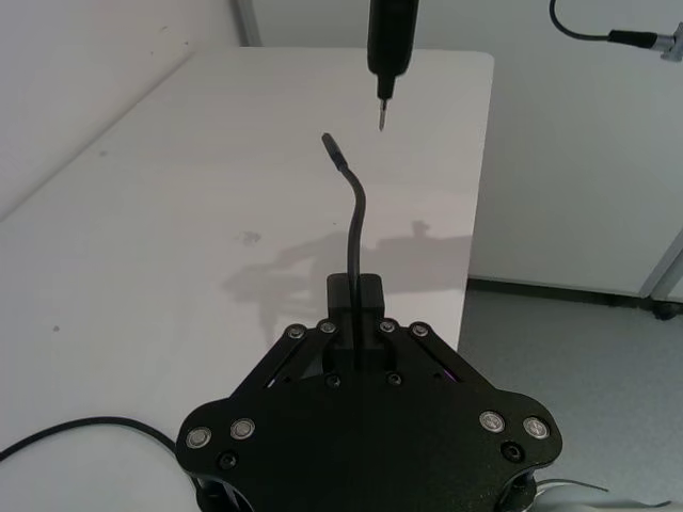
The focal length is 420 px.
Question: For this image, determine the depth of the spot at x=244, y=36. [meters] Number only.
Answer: 0.967

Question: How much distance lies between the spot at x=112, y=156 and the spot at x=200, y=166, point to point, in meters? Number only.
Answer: 0.121

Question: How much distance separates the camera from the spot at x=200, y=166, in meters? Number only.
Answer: 0.539

